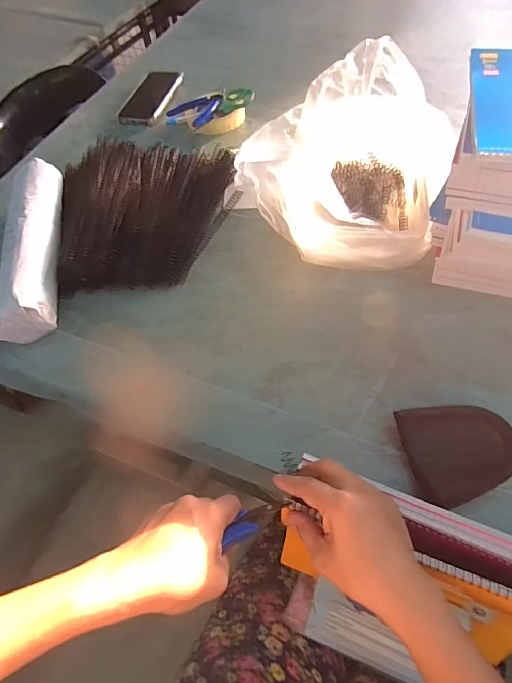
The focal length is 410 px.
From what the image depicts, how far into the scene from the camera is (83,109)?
880 millimetres

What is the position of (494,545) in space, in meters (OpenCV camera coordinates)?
(0.194, 0.165, 0.320)

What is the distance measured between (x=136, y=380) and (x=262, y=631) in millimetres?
324

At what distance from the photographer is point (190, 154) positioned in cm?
69.1

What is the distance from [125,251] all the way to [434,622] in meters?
0.509

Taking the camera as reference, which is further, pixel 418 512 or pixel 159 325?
pixel 159 325

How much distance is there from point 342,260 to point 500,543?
0.351 m

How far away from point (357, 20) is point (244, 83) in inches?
13.66

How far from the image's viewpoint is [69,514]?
4.201ft

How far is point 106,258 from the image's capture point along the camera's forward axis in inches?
21.48

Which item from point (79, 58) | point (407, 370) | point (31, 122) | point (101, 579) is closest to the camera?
point (101, 579)

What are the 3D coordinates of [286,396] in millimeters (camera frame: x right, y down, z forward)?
(35, 63, 464)

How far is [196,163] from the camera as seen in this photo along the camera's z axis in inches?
26.63

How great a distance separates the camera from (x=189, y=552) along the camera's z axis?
11.24 inches

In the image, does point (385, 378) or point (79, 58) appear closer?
point (385, 378)

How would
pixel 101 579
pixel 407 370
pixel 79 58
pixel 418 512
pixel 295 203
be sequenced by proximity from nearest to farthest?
pixel 101 579 → pixel 418 512 → pixel 407 370 → pixel 295 203 → pixel 79 58

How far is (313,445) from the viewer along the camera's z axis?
16.70 inches

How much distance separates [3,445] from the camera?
1.515m

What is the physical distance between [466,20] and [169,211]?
0.814 metres

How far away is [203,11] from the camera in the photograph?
3.569 feet

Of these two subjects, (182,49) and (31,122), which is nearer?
(182,49)

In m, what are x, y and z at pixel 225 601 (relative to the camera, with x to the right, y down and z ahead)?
(-0.037, 0.318, 0.499)

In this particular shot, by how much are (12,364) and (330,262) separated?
0.426 m
